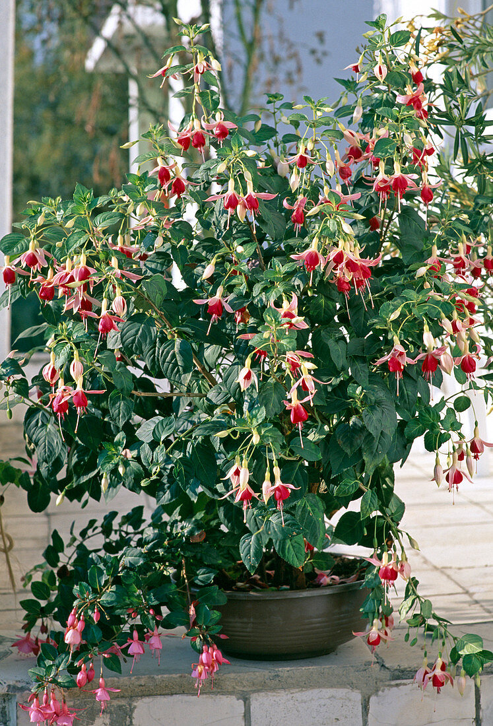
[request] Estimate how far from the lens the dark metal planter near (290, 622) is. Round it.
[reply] 274 cm
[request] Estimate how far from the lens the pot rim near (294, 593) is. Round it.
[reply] 272 cm
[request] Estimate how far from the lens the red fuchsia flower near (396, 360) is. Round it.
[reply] 238 cm
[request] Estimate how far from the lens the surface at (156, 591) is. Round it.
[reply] 265 cm
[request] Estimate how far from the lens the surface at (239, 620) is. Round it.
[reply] 275 cm
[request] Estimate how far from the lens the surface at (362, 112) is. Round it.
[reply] 267 cm
